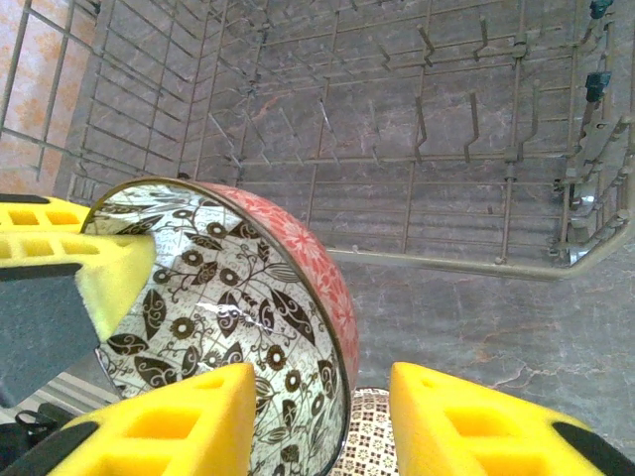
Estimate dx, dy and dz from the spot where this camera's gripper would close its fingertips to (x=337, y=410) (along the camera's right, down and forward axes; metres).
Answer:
(0.005, 0.022, 0.033)

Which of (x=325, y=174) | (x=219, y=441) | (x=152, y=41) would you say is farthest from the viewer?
(x=152, y=41)

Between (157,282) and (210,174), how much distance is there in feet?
1.304

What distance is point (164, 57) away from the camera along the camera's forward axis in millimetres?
630

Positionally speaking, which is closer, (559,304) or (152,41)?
(559,304)

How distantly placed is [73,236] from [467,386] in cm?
13.4

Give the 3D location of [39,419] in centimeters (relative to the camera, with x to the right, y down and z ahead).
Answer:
(-41.2, 27.0, 56.0)

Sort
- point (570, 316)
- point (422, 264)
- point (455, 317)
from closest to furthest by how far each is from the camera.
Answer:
1. point (422, 264)
2. point (570, 316)
3. point (455, 317)

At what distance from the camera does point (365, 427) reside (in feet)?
1.169

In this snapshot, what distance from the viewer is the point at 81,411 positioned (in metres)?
0.563

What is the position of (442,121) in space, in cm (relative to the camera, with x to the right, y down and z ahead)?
(12.8, -12.1, 41.2)

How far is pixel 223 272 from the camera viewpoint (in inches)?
6.87

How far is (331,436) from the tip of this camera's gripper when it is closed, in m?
0.047

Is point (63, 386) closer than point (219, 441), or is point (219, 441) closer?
point (219, 441)

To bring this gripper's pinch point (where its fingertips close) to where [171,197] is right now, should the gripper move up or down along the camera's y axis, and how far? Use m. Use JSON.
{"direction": "up", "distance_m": 0.048}

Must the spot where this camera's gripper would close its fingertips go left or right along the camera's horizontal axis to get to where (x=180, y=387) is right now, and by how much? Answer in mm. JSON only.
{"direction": "left", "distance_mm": 28}

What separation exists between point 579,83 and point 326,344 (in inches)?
14.44

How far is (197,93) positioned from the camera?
0.588 m

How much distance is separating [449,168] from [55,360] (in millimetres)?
366

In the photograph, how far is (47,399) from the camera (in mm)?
600

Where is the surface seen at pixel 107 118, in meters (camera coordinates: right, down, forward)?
(-0.377, -0.205, 0.679)

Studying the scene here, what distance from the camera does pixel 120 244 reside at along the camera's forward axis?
0.471 ft

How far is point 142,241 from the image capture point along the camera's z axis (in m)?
0.152

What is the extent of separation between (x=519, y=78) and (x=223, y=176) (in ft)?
1.218

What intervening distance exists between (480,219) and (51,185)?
0.818 meters

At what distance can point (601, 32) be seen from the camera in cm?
35.9

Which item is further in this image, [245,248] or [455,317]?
[455,317]
